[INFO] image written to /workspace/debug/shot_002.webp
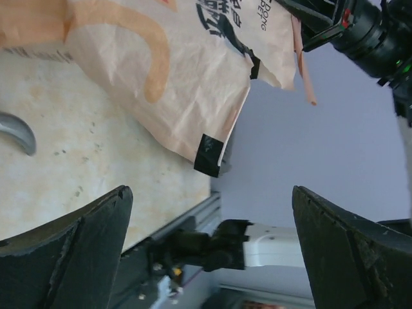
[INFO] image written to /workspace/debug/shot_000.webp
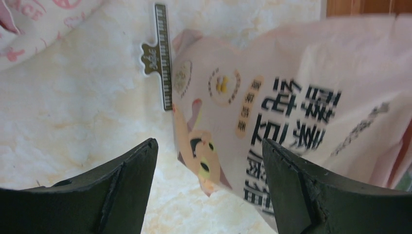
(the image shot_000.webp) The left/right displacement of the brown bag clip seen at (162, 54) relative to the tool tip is 2.6in to the left.
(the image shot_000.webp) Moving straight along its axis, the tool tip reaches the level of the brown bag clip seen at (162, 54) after 6.8in.
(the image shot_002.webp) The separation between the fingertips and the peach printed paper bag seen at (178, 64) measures 3.2in.
